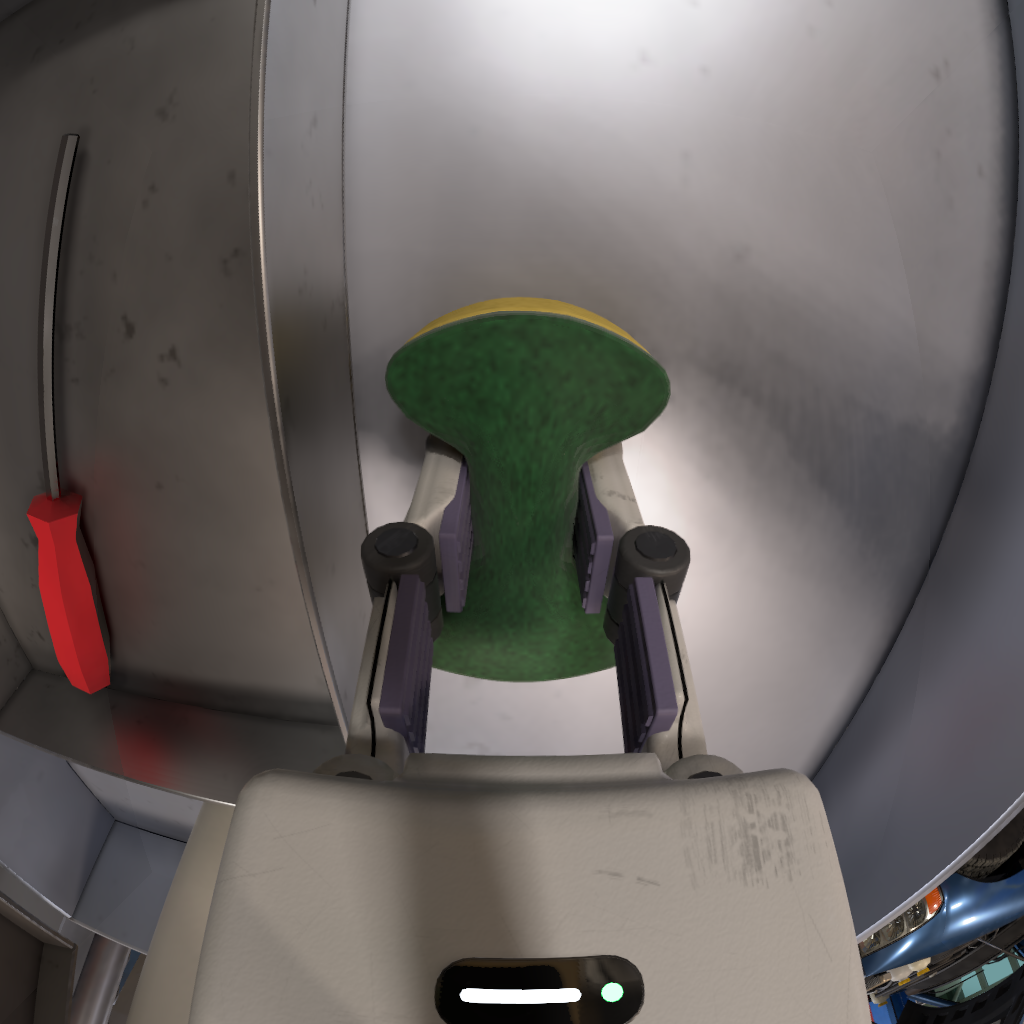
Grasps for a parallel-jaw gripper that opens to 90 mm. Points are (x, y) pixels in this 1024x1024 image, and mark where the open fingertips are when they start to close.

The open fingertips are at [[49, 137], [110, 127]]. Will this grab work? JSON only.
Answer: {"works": false, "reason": "off_balance"}

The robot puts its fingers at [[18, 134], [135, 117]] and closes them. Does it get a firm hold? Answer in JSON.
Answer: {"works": false, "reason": "off_balance"}

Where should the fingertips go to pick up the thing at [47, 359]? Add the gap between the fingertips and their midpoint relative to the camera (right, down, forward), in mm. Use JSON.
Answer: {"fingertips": [[35, 449], [88, 464]], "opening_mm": 28, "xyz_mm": [-157, -19, 138]}

